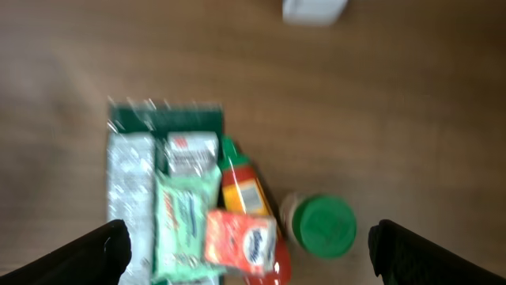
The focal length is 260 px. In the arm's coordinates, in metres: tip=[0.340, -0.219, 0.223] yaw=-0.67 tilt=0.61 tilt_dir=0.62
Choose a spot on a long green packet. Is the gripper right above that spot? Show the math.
Long green packet: at (186, 194)
Spot straight below the gripper: (218, 194)
Gap right in the picture ≈ -0.035 m
Gap up in the picture ≈ 0.002 m
Picture right, in the arm's axes = (cos(yaw), sin(yaw)) = (cos(-0.67), sin(-0.67)) = (0.784, -0.621)
Picture up, in the arm's axes = (-sin(yaw), cos(yaw)) = (0.621, 0.784)
Move = gap right · picture right + gap up · picture up = -0.035 · (0.784, -0.621) + 0.002 · (0.621, 0.784) = (-0.026, 0.023) m
New position = tip + move = (0.340, -0.219) + (-0.026, 0.023) = (0.314, -0.196) m
Distance to move = √((-0.026)² + 0.023²) = 0.035 m
Lined up (within 0.02 m)? 0.035 ≥ 0.02, so no
